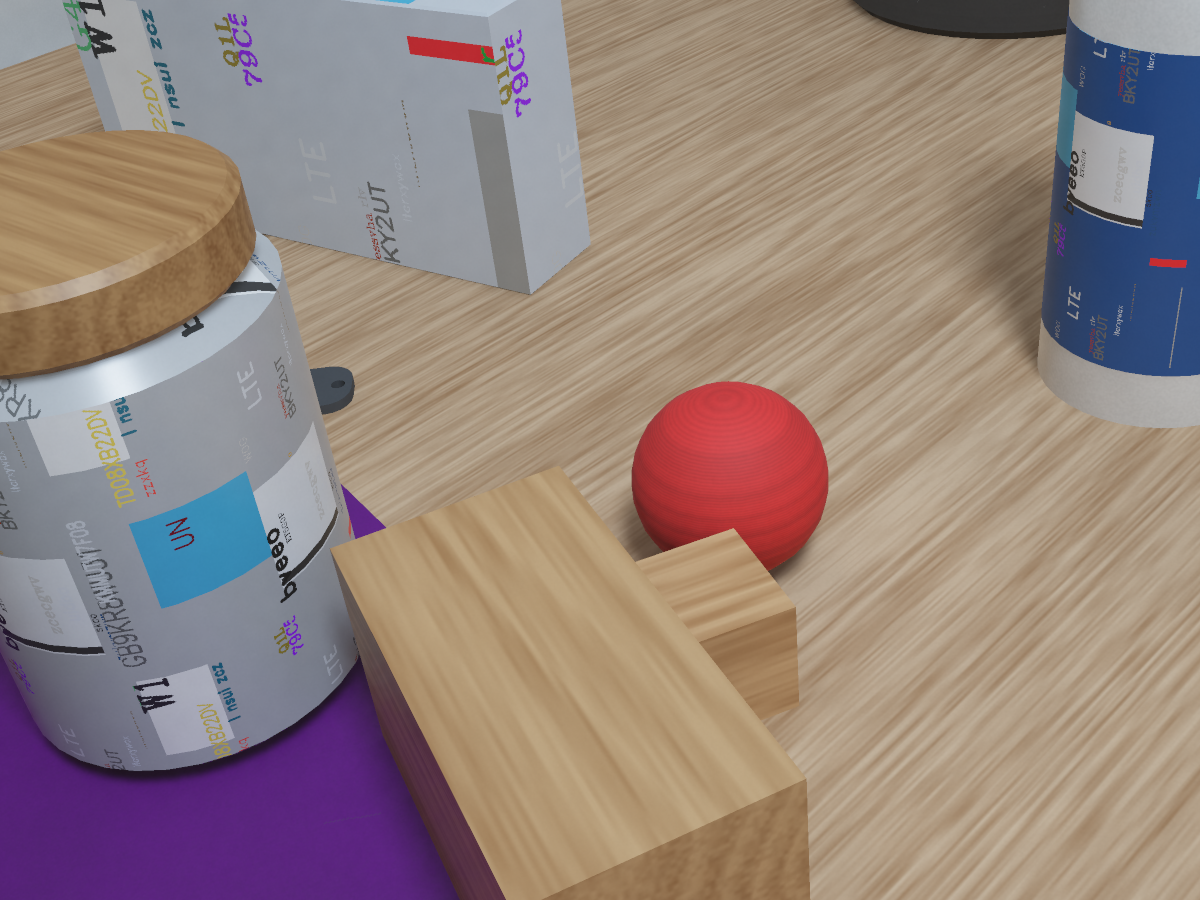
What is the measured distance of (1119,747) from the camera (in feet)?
0.868

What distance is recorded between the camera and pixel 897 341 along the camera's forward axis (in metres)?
0.385

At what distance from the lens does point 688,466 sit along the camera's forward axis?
290mm

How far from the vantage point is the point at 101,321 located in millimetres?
226

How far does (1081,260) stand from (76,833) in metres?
0.251

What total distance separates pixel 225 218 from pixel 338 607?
0.280 ft

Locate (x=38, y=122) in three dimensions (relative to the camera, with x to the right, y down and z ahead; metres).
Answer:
(-0.235, -0.137, 0.590)

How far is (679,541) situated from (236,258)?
108 mm

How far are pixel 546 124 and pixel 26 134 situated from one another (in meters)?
0.280

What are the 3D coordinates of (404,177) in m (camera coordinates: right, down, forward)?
(-0.059, -0.082, 0.427)

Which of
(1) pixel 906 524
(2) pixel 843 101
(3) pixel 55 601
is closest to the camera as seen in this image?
(3) pixel 55 601

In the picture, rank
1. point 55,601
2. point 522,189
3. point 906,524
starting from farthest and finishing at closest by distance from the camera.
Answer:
1. point 522,189
2. point 906,524
3. point 55,601

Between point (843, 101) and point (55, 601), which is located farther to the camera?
point (843, 101)

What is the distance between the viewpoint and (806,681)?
0.287m

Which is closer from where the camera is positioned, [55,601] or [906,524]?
[55,601]

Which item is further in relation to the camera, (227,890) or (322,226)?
(322,226)

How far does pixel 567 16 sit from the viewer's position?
0.627 metres

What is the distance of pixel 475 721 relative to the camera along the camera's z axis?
219 millimetres

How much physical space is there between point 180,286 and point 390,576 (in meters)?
0.061

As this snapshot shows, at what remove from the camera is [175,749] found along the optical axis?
274mm

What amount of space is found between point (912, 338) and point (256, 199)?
0.224m

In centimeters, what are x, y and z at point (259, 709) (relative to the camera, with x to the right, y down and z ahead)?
(-6.7, 5.1, 27.6)

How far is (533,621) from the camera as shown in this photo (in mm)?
236
